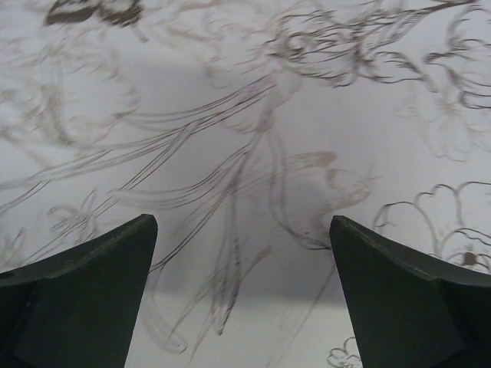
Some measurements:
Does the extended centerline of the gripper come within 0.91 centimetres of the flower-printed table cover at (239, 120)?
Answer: Nope.
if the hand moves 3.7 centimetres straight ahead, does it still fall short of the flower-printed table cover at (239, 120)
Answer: Yep.
